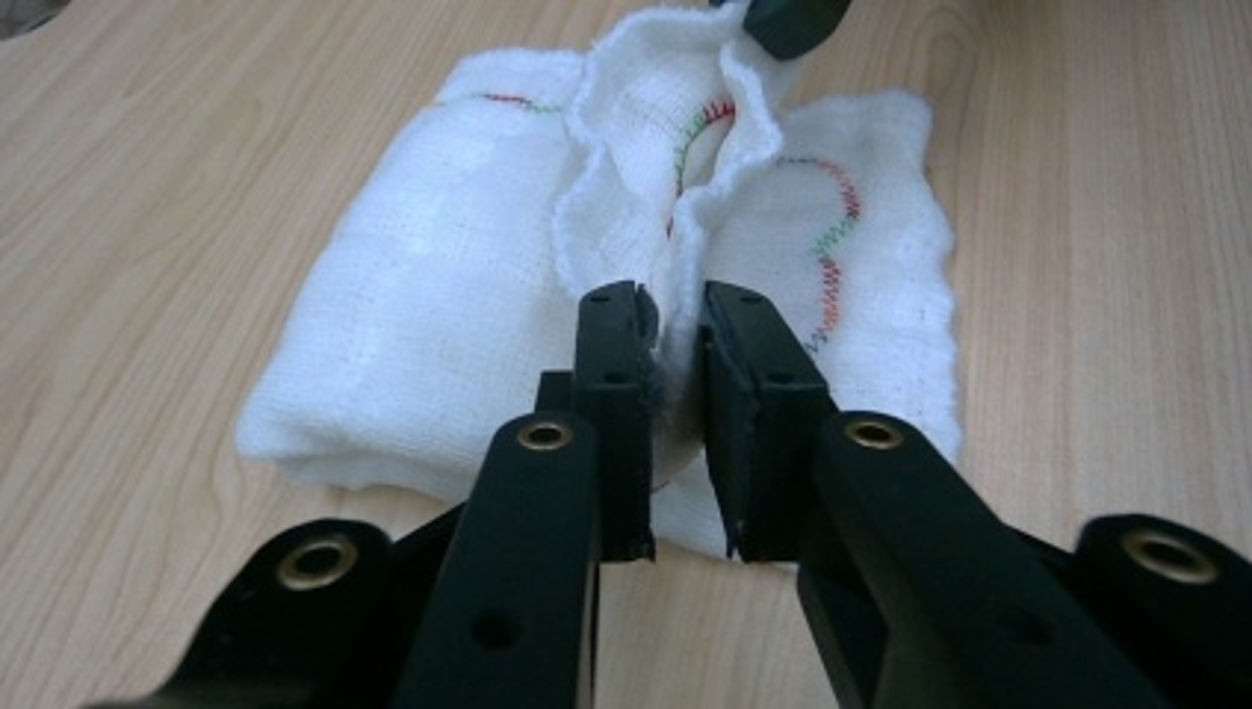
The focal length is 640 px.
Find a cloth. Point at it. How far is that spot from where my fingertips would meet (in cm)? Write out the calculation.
Where the fingertips would meet: at (683, 366), depth ~ 11.2 cm
Cloth: at (615, 163), depth ~ 11.7 cm
Forward = object depth - fingertip depth = 11.7 - 11.2 = 0.5 cm
Right of the fingertips ~ -1.2 cm
Down from the fingertips ~ -3.7 cm
Total distance = sqrt(forward**2 + right**2 + down**2) = sqrt(0.5**2 + (-1.2)**2 + (-3.7)**2) = 3.9 cm
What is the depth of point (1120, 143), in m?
0.181
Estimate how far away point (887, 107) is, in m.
0.191
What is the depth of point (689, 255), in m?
0.105
